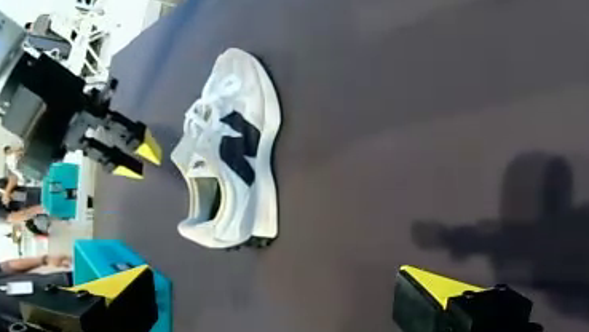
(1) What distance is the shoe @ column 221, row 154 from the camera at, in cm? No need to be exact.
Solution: 41 centimeters
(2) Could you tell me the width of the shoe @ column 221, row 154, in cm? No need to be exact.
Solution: 13 centimeters
